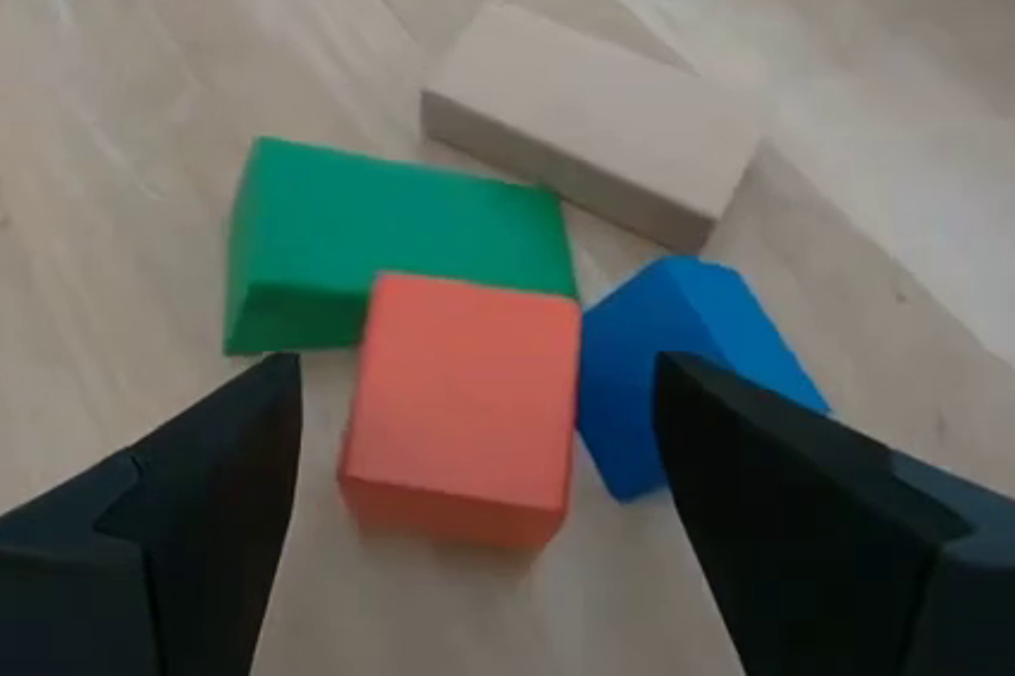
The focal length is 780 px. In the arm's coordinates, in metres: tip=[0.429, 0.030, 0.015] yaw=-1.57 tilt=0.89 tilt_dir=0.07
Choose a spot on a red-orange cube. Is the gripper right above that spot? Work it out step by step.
Red-orange cube: at (457, 402)
Spot straight below the gripper: (475, 380)
Gap right in the image: about -0.003 m
Gap up in the image: about -0.004 m
Image right, in the arm's axes = (cos(yaw), sin(yaw)) = (cos(-1.57), sin(-1.57)) = (0.001, -1.000)
Image up, in the arm's axes = (-sin(yaw), cos(yaw)) = (1.000, 0.001)
Move = gap right * image right + gap up * image up = -0.003 * (0.001, -1.000) + (-0.004) * (1.000, 0.001) = (-0.004, 0.003) m
New position = tip + move = (0.429, 0.030) + (-0.004, 0.003) = (0.425, 0.033) m
Length of the move = sqrt((-0.004)^2 + 0.003^2) = 0.005 m
Lined up (within 0.02 m)? 0.005 < 0.02, so yes
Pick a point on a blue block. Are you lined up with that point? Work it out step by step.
Blue block: at (631, 354)
Spot straight below the gripper: (475, 380)
Gap right in the image: about 0.025 m
Gap up in the image: about 0.008 m
Image right, in the arm's axes = (cos(yaw), sin(yaw)) = (cos(-1.57), sin(-1.57)) = (0.001, -1.000)
Image up, in the arm's axes = (-sin(yaw), cos(yaw)) = (1.000, 0.001)
Move = gap right * image right + gap up * image up = 0.025 * (0.001, -1.000) + 0.008 * (1.000, 0.001) = (0.008, -0.025) m
New position = tip + move = (0.429, 0.030) + (0.008, -0.025) = (0.437, 0.005) m
Length of the move = sqrt(0.008^2 + (-0.025)^2) = 0.026 m
Lined up (within 0.02 m)? 0.026 >= 0.02, so no
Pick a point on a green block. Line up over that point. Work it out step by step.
Green block: at (397, 247)
Spot straight below the gripper: (475, 380)
Gap right in the image: about -0.012 m
Gap up in the image: about 0.028 m
Image right, in the arm's axes = (cos(yaw), sin(yaw)) = (cos(-1.57), sin(-1.57)) = (0.001, -1.000)
Image up, in the arm's axes = (-sin(yaw), cos(yaw)) = (1.000, 0.001)
Move = gap right * image right + gap up * image up = -0.012 * (0.001, -1.000) + 0.028 * (1.000, 0.001) = (0.028, 0.012) m
New position = tip + move = (0.429, 0.030) + (0.028, 0.012) = (0.457, 0.042) m
Length of the move = sqrt(0.028^2 + 0.012^2) = 0.030 m
Already lined up (within 0.02 m)? 0.030 >= 0.02, so no
